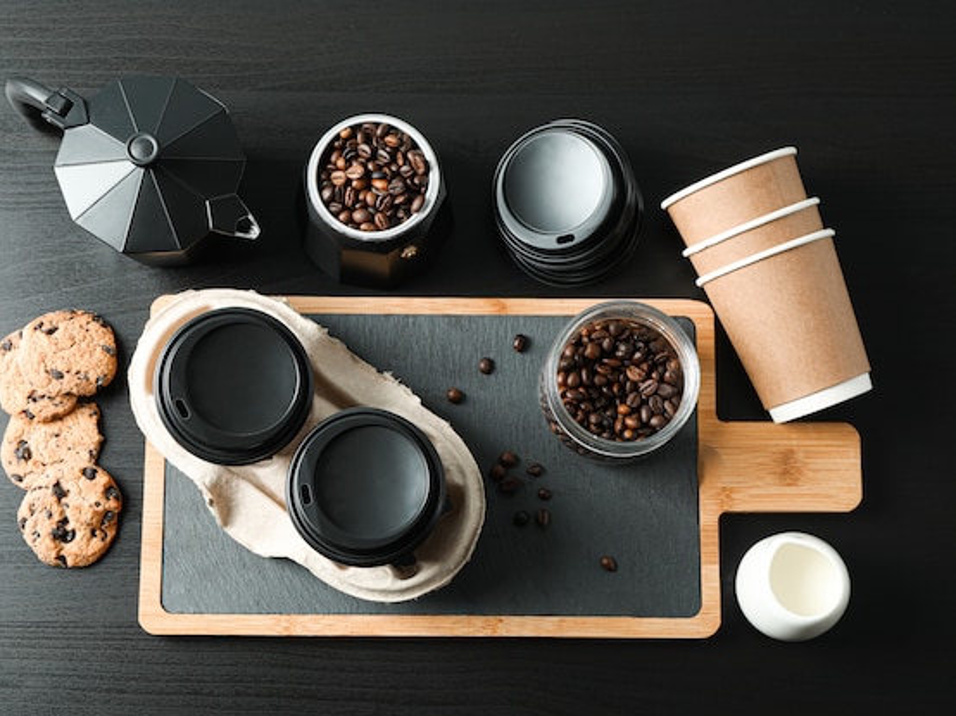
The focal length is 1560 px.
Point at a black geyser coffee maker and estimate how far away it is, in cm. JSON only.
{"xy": [144, 164], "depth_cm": 86.1}
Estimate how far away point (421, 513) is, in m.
0.828
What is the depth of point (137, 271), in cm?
94.2
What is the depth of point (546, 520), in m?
0.912
